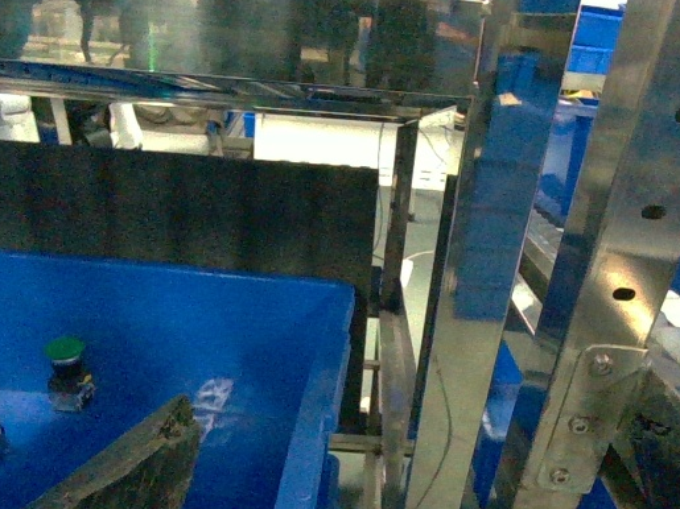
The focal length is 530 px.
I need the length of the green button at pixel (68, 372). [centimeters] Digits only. 8.0
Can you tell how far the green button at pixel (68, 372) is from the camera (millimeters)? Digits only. 544
